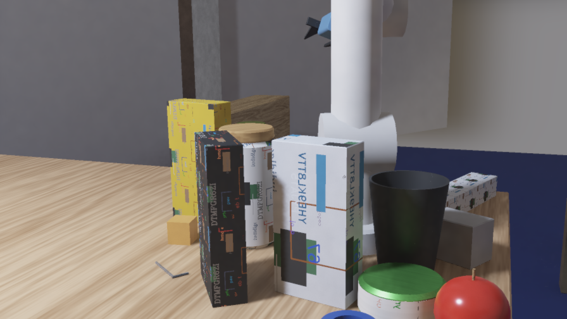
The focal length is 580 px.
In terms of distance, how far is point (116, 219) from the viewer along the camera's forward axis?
877 millimetres

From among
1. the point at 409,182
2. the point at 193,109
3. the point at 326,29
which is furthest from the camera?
the point at 326,29

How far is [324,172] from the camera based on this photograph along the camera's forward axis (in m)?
0.562

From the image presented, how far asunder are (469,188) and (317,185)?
40.6 centimetres

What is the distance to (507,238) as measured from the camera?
2.537 ft

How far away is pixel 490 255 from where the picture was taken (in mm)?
697

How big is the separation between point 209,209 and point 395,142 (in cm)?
25.3

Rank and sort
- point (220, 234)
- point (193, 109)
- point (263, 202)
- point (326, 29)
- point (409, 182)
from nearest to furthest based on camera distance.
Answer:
1. point (220, 234)
2. point (409, 182)
3. point (263, 202)
4. point (193, 109)
5. point (326, 29)

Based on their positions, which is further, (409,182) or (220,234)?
(409,182)

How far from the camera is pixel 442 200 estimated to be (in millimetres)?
614

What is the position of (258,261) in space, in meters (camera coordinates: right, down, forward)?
(-0.030, 0.124, 0.706)

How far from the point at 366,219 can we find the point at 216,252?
0.227 meters

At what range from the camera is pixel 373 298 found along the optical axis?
21.42 inches

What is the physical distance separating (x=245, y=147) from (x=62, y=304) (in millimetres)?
270

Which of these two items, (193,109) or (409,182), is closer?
(409,182)

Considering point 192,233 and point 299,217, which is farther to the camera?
point 192,233

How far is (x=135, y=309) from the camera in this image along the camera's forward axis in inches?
23.14

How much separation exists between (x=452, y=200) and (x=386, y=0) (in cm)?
30.4

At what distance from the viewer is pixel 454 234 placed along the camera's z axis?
68.0 cm

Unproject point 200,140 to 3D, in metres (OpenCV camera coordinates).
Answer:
(-0.084, -0.020, 0.590)

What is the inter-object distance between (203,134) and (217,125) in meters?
0.187

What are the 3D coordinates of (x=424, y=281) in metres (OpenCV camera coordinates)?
(0.135, 0.117, 0.560)

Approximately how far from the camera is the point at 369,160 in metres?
0.701
